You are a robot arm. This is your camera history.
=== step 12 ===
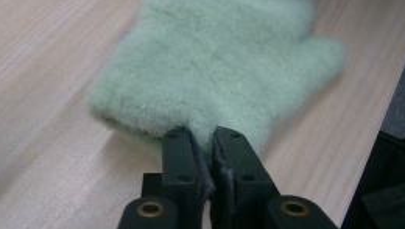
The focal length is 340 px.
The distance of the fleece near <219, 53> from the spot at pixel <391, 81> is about 8.2 cm.
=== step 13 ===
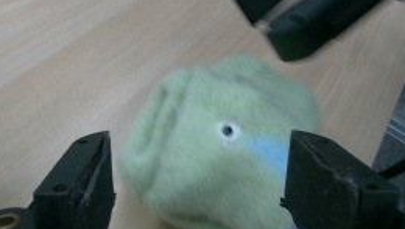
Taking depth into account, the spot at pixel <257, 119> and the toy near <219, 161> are 2.6 cm apart.
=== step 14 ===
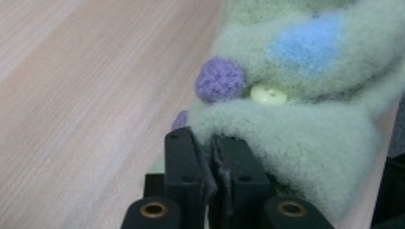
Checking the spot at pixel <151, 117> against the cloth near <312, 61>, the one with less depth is the cloth near <312, 61>.
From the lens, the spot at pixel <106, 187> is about 14.6 cm away.
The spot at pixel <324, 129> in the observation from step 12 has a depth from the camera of 14.1 cm.
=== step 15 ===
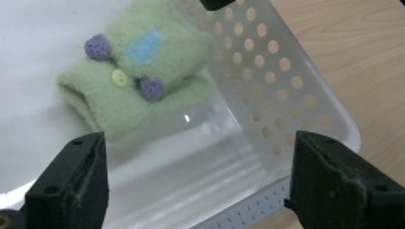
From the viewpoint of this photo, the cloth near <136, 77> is 21.3 cm away.
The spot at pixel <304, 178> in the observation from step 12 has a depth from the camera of 12.9 cm.
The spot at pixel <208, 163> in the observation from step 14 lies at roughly 9.4 cm from the camera.
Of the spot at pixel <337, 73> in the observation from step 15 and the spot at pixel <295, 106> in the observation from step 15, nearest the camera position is the spot at pixel <295, 106> in the observation from step 15.
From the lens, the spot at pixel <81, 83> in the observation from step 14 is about 17.5 cm away.
